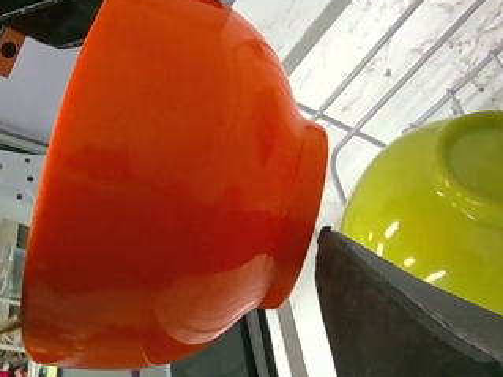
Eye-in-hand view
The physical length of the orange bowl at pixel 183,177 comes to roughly 3.5 inches.
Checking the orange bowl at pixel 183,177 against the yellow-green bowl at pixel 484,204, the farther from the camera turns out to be the yellow-green bowl.
